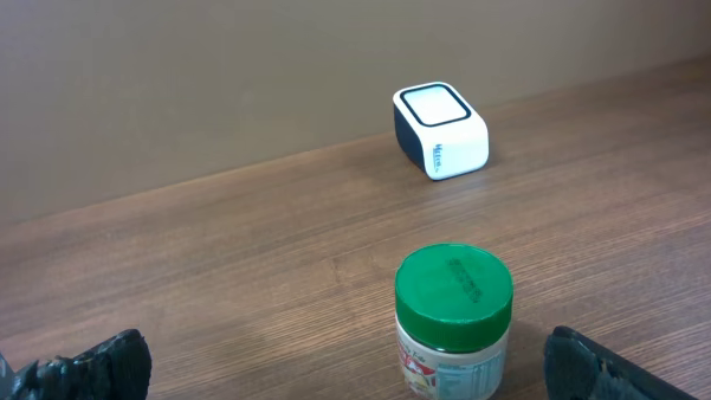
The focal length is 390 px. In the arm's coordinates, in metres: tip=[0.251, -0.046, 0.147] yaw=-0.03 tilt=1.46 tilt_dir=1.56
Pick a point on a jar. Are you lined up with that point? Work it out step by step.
Jar: pixel (454, 284)
Spot straight below the gripper: below the picture
Offset right in the picture ≈ 0.049 m
Offset up in the picture ≈ 0.097 m
Picture right, in the arm's axes = (cos(yaw), sin(yaw)) = (cos(-0.03), sin(-0.03)) = (1.000, -0.030)
Picture up, in the arm's axes = (-sin(yaw), cos(yaw)) = (0.030, 1.000)
Move = offset right × picture right + offset up × picture up = 0.049 × (1.000, -0.030) + 0.097 × (0.030, 1.000) = (0.052, 0.096) m
Target = tip + move = (0.251, -0.046) + (0.052, 0.096) = (0.303, 0.050) m
Distance to move = √(0.052² + 0.096²) = 0.109 m
Lined up (within 0.02 m)? 0.109 ≥ 0.02, so no
